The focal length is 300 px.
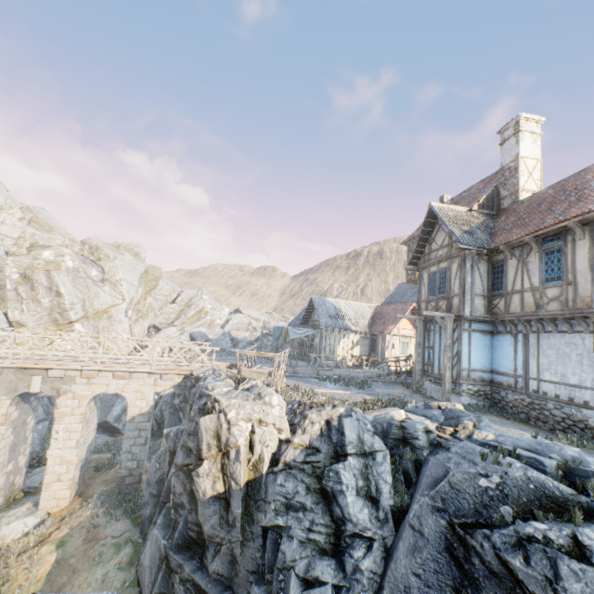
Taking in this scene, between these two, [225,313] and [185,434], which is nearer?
[185,434]

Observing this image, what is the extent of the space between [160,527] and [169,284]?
114ft

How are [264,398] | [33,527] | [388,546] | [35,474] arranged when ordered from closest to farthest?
[388,546], [264,398], [33,527], [35,474]

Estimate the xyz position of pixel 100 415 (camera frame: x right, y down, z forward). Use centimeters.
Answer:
(-1672, 1008, 2530)

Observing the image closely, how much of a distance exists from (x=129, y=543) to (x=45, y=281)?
83.6 ft

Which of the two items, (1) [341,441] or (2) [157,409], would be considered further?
(2) [157,409]

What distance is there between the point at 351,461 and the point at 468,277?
989 cm

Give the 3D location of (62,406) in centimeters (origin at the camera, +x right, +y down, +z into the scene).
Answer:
(-1124, 523, 1425)

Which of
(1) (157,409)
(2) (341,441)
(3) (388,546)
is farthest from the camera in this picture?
(1) (157,409)

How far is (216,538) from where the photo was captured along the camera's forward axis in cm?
798

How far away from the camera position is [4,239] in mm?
26984

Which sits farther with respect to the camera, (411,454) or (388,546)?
(411,454)

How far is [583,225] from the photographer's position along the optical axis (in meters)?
9.65

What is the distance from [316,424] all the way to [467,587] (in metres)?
4.40

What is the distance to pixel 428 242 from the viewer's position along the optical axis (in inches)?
657

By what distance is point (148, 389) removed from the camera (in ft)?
51.5

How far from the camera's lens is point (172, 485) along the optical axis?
1027 cm

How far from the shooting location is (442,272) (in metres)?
15.1

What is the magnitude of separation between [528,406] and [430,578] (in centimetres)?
838

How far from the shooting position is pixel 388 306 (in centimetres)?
3002

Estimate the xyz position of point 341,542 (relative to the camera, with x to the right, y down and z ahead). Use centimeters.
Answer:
(100, 557, 673)

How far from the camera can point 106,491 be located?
14281 millimetres

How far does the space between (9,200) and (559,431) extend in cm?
4392
